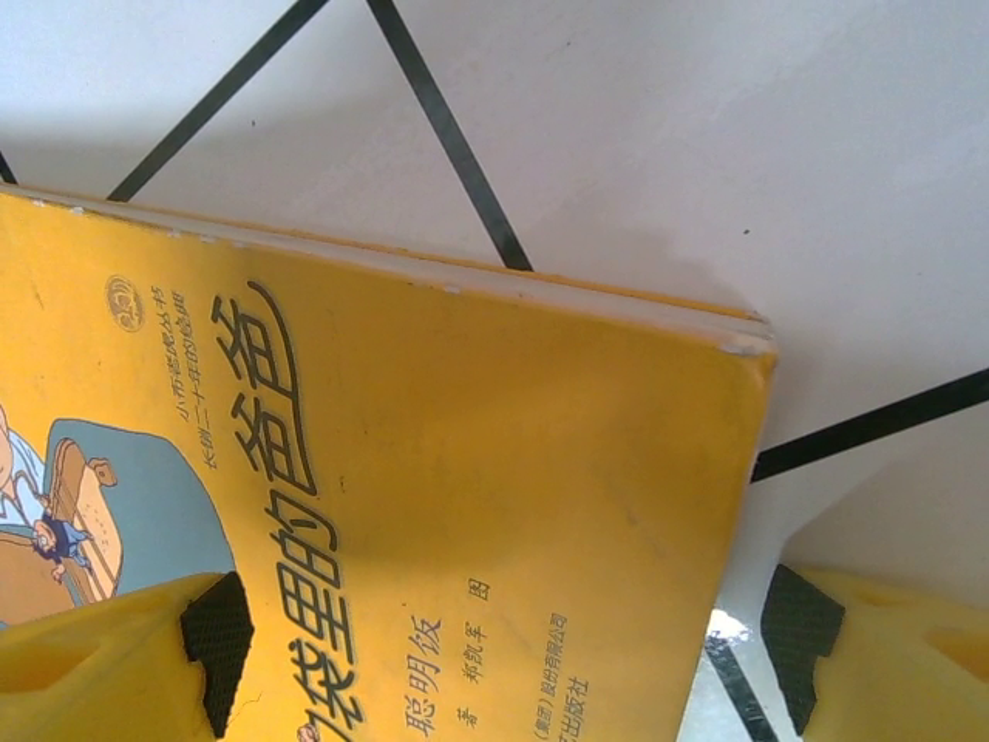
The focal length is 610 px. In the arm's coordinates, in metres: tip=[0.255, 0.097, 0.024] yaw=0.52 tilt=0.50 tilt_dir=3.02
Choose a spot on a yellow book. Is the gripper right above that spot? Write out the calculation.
Yellow book: pixel (465, 475)
Spot straight below the gripper: (507, 602)
Offset right in the picture ~ -0.004 m
Offset up in the picture ~ 0.021 m
Picture right, in the arm's axes = (cos(yaw), sin(yaw)) = (cos(0.52), sin(0.52)) = (0.868, 0.497)
Picture up, in the arm's axes = (-sin(yaw), cos(yaw)) = (-0.497, 0.868)
Move = offset right * picture right + offset up * picture up = -0.004 * (0.868, 0.497) + 0.021 * (-0.497, 0.868) = (-0.014, 0.016) m
New position = tip + move = (0.255, 0.097) + (-0.014, 0.016) = (0.241, 0.113) m
Distance to move = sqrt((-0.014)**2 + 0.016**2) = 0.021 m
Lined up (within 0.02 m)? 0.021 >= 0.02, so no
